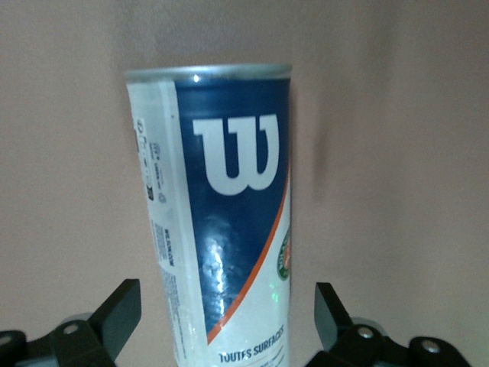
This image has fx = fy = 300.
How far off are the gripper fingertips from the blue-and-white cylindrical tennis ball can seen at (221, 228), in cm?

approx. 5.9 cm

